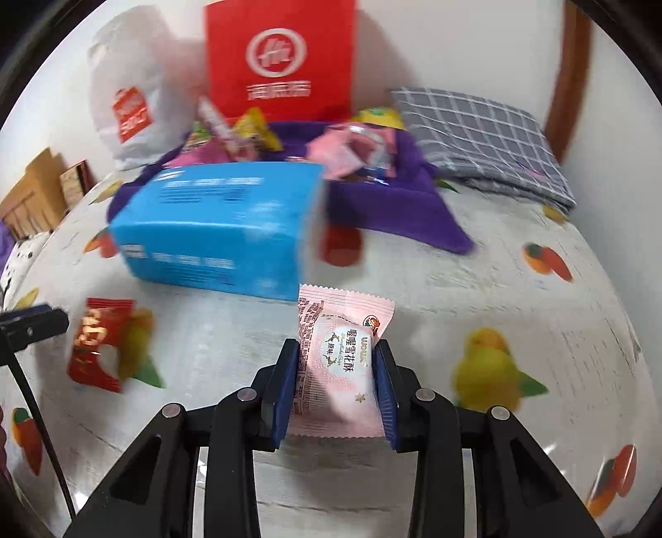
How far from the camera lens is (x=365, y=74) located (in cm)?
35.5

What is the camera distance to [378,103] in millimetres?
397

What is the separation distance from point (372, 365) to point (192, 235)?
120 millimetres

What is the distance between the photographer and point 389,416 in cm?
7.6

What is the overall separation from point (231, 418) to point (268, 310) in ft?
0.319

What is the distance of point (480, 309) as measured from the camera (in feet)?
0.536

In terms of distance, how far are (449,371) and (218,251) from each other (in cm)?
15.2

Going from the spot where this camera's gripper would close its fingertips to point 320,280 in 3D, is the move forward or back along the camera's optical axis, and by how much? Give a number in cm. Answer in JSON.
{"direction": "forward", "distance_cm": 4.7}

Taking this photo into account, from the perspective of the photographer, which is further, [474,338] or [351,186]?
[351,186]

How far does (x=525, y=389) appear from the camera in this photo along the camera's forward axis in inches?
4.76

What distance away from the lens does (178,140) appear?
1.081 feet

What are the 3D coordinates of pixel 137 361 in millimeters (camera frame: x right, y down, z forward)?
(-129, 52, 124)

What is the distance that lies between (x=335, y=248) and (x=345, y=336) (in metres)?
0.102

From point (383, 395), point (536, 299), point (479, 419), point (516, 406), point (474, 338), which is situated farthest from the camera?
point (536, 299)

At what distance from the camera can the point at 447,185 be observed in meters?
0.280

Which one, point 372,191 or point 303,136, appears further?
point 303,136

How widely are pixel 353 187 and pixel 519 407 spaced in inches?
7.86

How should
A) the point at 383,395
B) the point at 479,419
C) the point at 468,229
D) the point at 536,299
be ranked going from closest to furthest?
1. the point at 479,419
2. the point at 383,395
3. the point at 536,299
4. the point at 468,229

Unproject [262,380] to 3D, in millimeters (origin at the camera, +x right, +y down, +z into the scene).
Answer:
(-27, 36, 86)

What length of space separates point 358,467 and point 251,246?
0.126m

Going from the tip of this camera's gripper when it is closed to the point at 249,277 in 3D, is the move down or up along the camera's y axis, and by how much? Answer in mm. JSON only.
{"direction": "up", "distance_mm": 39}

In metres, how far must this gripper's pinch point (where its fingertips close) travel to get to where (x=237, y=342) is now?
0.061

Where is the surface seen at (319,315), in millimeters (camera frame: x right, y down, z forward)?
(-8, 16, 119)

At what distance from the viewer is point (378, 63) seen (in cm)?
33.8

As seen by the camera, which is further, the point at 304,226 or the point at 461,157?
the point at 461,157

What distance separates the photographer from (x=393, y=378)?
0.086m

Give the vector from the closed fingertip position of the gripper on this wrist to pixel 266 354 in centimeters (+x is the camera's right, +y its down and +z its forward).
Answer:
(-4.1, 0.5, 0.9)
